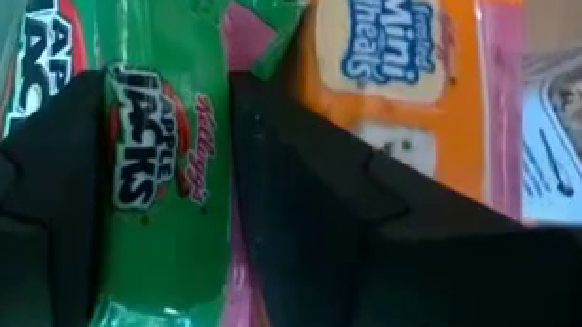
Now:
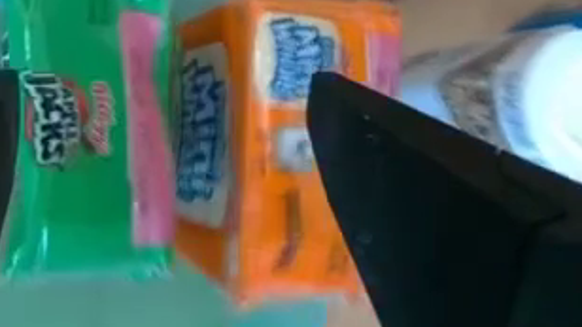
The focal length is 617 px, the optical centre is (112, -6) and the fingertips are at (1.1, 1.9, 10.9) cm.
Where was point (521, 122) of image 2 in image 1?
out of view
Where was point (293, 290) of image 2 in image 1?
out of view
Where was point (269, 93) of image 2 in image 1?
[341, 69]
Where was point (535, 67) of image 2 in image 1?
out of view
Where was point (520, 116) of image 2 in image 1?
out of view
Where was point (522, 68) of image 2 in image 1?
out of view
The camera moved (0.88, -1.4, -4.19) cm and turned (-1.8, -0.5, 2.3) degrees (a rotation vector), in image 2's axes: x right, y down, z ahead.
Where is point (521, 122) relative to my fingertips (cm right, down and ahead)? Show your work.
Match in image 1: out of view, so can't triangulate
Depth by eye ≈ 17.1 cm
Right of the camera ≈ 11.5 cm
Down from the camera ≈ 3.6 cm
From the fingertips = (right, down, depth) - fingertips = (11.5, 3.6, 17.1) - (1.1, 1.9, 10.9) = (10.4, 1.7, 6.2) cm
Between the fingers? no
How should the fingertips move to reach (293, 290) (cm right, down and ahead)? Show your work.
Match in image 1: out of view, so can't triangulate
Depth by eye ≈ 13.2 cm
Right of the camera = (x - centre x) * depth / focal length = (293 - 112) * 13.2 / 617 = 3.9 cm
Down from the camera = (y - centre y) * depth / focal length = (290 - (-6)) * 13.2 / 617 = 6.3 cm
From the fingertips = (right, down, depth) - fingertips = (3.9, 6.3, 13.2) - (1.1, 1.9, 10.9) = (2.8, 4.4, 2.3) cm
Between the fingers? no
